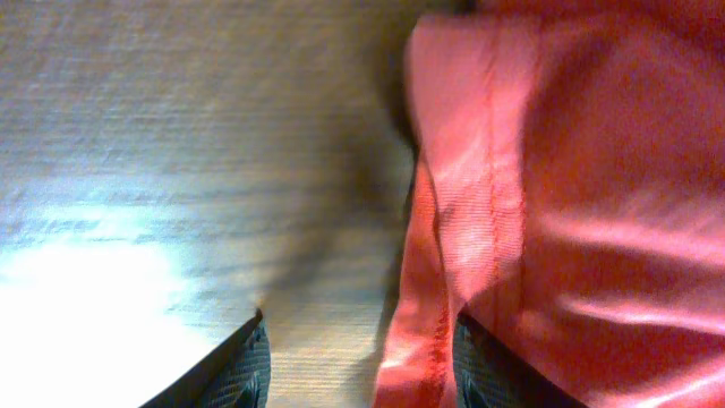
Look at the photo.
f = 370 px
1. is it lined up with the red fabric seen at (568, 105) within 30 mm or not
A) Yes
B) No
B)
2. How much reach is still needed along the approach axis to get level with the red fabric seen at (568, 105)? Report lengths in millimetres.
6 mm
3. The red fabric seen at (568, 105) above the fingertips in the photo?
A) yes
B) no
A)
